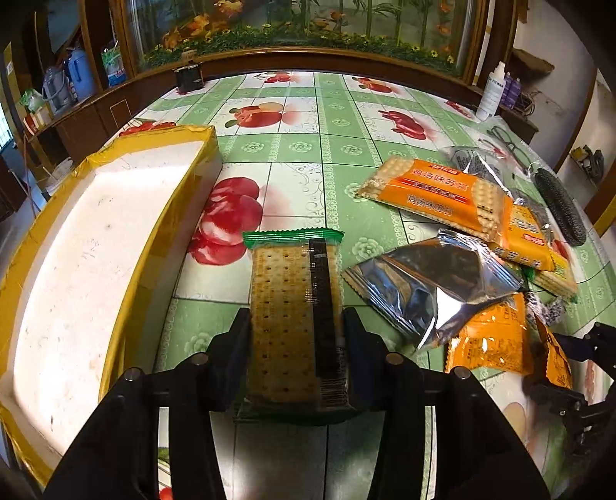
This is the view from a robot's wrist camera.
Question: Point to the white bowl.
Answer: No white bowl in this image.

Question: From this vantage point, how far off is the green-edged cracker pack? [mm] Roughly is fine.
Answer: Around 108 mm.

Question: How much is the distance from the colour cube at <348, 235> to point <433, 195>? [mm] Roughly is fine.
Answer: No colour cube in view.

